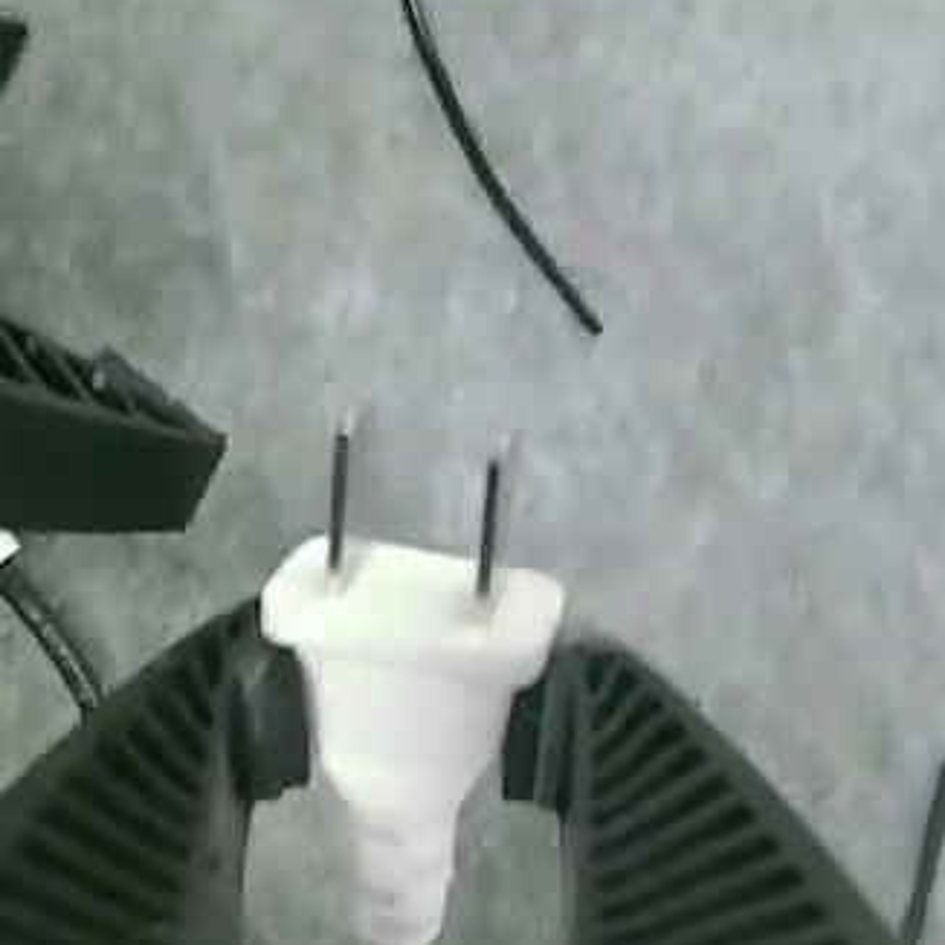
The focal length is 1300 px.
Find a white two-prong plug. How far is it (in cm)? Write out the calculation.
Location: (415, 644)
Endpoints: (270, 640), (502, 731)
Apparent size = sqrt((502 - 270)^2 + (731 - 640)^2) = 249 px
Physical size: about 2.1 cm
Distance = focal length * physical size / apparent size = 1300 * 2.1 / 249 = 11.0 cm
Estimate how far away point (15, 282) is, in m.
0.263
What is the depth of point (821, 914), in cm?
8.7
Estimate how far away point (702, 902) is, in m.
0.089
